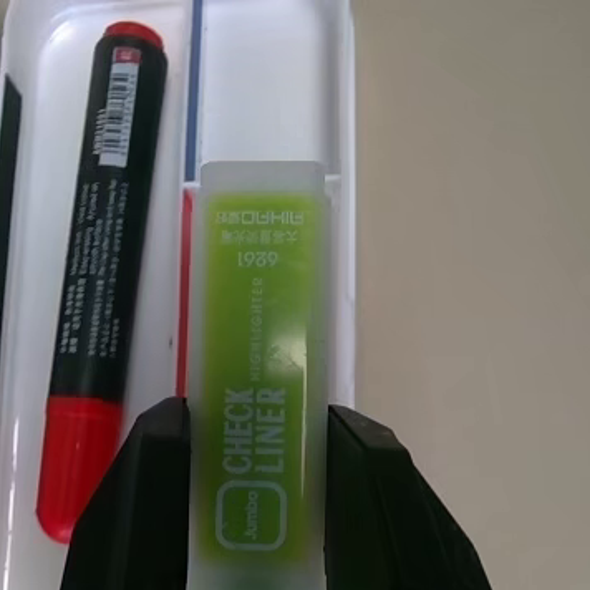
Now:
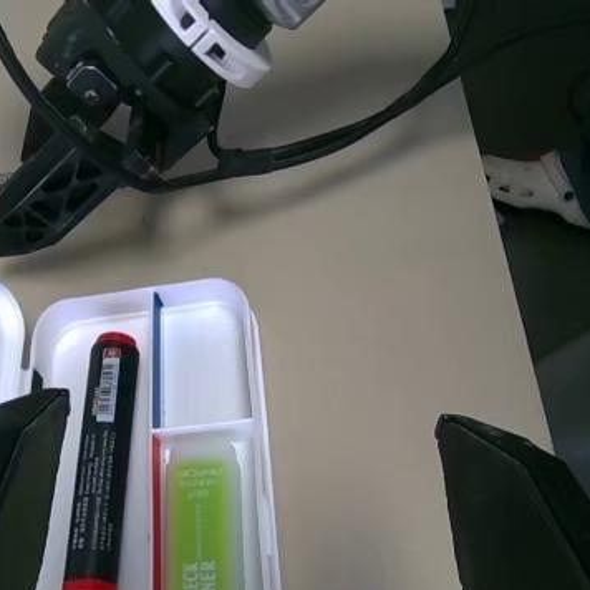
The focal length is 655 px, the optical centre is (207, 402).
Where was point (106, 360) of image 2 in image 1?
[118, 67]
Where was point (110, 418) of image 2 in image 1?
[120, 160]
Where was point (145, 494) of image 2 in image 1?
[167, 279]
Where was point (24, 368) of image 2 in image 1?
out of view
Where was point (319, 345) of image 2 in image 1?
[445, 67]
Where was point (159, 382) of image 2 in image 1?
[197, 109]
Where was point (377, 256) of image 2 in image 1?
out of view
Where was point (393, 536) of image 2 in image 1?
[522, 368]
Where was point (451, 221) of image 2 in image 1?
out of view
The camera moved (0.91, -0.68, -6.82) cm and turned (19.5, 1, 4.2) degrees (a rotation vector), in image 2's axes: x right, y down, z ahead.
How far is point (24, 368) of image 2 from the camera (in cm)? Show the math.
Same point in image 1: out of view, so can't triangulate
Depth ≈ 24.5 cm
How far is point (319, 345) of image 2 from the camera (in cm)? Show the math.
Same point in image 1: (445, 67)
Lens distortion: small
Corrected for the turn = (445, 67) rotated by (-19.5, -1, -4.2) degrees = (393, 302)
Disparity in x = 393 − 319 = 74 px
Pixels from centre = 393 − 207 = 186 px
Depth = (focal length × move right − pixels from centre × move ahead) / disparity = (655 × 0.91 − 186 × (-6.82)) / 74 = (596.05 − (-1268.52)) / 74 = 1864.57 / 74 = 25.2 cm
